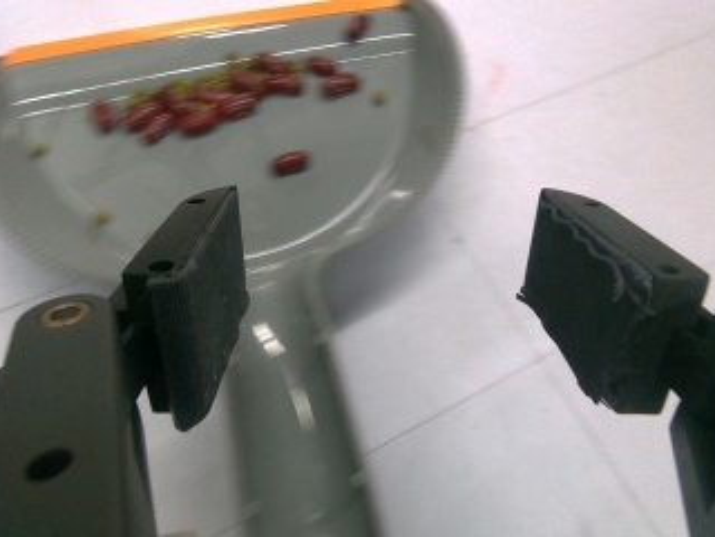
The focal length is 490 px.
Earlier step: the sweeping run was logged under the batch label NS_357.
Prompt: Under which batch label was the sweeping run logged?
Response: Batch label NS_357

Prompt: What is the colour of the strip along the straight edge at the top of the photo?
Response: The strip is orange.

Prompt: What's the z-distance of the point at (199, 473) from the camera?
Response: Close to 13.6 cm.

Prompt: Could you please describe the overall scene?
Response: A grey dustpan-like scoop with an orange edge rests on a white surface marked with thin lines. Dark red beans and some small greenish pieces lie inside it. Two black gripper fingers extend into the foreground from either side.

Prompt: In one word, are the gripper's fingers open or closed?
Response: Open

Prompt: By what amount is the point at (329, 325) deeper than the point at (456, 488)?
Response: Roughly 2.1 cm.

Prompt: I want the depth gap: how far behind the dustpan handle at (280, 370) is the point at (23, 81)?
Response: Close to 5.1 cm.

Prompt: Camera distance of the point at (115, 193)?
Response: I'd estimate 17.8 cm.

